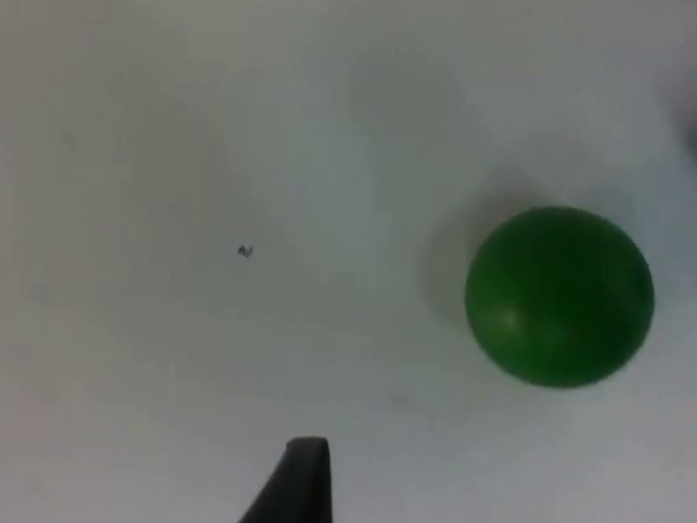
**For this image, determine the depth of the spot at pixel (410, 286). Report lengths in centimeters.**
About 21.0 centimeters.

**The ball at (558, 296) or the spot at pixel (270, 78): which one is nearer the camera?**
The ball at (558, 296).

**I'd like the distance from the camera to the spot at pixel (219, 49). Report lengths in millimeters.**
About 205 millimeters.

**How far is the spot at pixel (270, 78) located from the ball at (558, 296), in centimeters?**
About 9.6 centimeters.

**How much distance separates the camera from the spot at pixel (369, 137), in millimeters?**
About 208 millimeters.

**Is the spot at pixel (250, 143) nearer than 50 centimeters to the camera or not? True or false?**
True.

